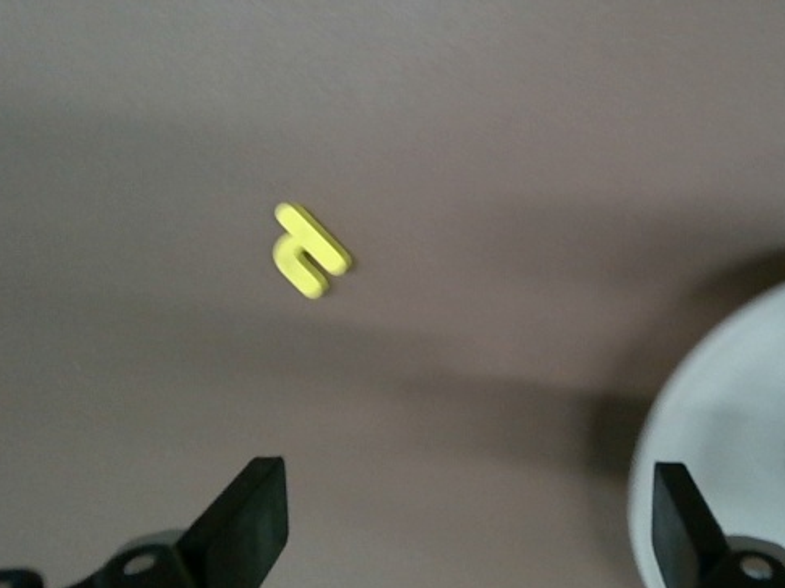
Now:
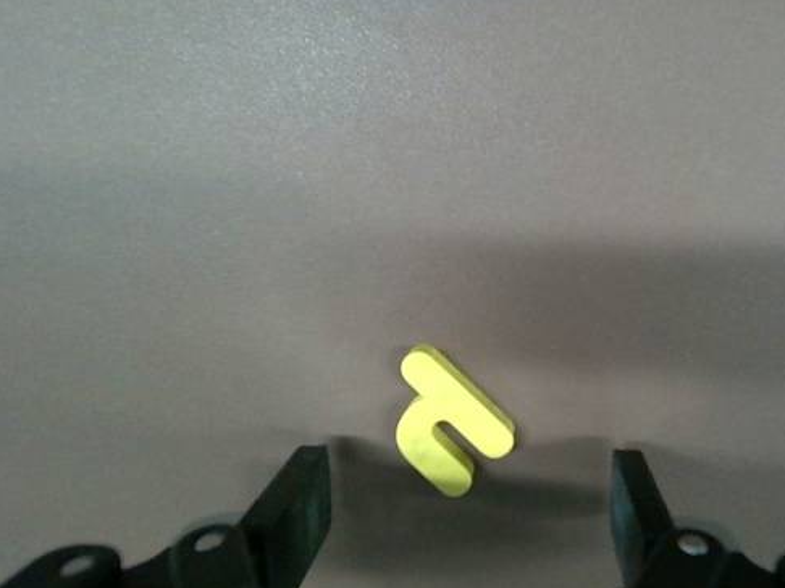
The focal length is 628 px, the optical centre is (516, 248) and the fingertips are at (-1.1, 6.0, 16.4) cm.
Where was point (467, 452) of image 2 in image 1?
[320, 271]
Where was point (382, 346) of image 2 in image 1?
[264, 201]
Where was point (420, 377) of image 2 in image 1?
[289, 222]
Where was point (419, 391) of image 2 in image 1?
[288, 231]
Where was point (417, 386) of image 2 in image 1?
[287, 227]
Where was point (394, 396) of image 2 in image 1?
[273, 232]
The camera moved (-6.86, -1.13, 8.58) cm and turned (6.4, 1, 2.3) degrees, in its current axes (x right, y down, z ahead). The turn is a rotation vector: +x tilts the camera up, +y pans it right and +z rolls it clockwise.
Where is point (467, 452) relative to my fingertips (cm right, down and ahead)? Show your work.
Same point in image 1: (320, 271)
Lens distortion: small
Without the rotation = (320, 271) rotated by (-6.4, -1, -2.3) degrees = (308, 350)
Shift in x = 308 − 467 = -159 px
Pixels from centre = 308 − 516 = -208 px
Depth = (focal length × move right − pixels from centre × move ahead) ÷ shift = (628 × (-6.86) − (-208) × 8.58) ÷ (-159) = (-4308.08 − (-1784.64)) ÷ (-159) = -2523.44 ÷ (-159) = 15.9 cm
Right of the camera = (x − centre x) × depth ÷ focal length = (467 − 516) × 15.9 ÷ 628 = -1.2 cm
Down from the camera = (y − centre y) × depth ÷ focal length = (452 − 248) × 15.9 ÷ 628 = 5.2 cm
Offset = (right, down, depth) − fingertips = (-1.2, 5.2, 15.9) − (-1.1, 6.0, 16.4) = (-0.1, -0.8, -0.5) cm
Is that point where the fingertips would close? yes
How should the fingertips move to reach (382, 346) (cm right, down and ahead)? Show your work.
Same point in image 1: (264, 201)
Lens distortion: small
Without the rotation = (264, 201) rotated by (-6.4, -1, -2.3) degrees = (251, 282)
Shift in x = 251 − 382 = -131 px
Pixels from centre = 251 − 516 = -265 px
Depth = (focal length × move right − pixels from centre × move ahead) ÷ shift = (628 × (-6.86) − (-265) × 8.58) ÷ (-131) = (-4308.08 − (-2273.7)) ÷ (-131) = -2034.38 ÷ (-131) = 15.5 cm
Right of the camera = (x − centre x) × depth ÷ focal length = (382 − 516) × 15.5 ÷ 628 = -3.3 cm
Down from the camera = (y − centre y) × depth ÷ focal length = (346 − 248) × 15.5 ÷ 628 = 2.4 cm
Offset = (right, down, depth) − fingertips = (-3.3, 2.4, 15.5) − (-1.1, 6.0, 16.4) = (-2.2, -3.6, -0.9) cm
Is that point where the fingertips would close? no
